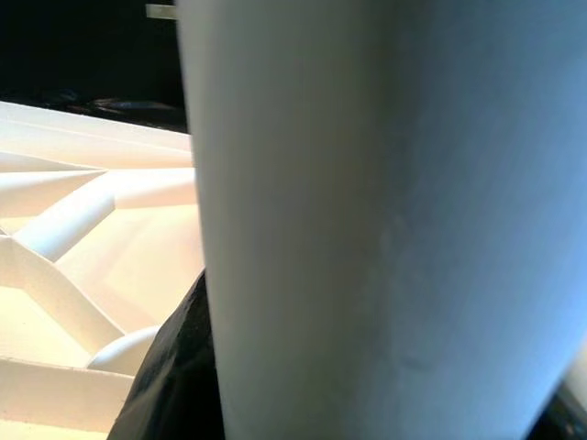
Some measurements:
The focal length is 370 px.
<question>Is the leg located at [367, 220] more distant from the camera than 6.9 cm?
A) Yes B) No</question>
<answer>B) No</answer>
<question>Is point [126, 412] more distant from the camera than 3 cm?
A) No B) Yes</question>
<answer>B) Yes</answer>
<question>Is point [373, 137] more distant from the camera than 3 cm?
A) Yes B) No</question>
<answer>A) Yes</answer>
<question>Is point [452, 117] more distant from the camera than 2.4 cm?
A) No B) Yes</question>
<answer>B) Yes</answer>
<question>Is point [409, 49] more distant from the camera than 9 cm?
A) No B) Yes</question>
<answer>A) No</answer>
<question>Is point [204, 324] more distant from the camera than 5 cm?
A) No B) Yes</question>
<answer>B) Yes</answer>
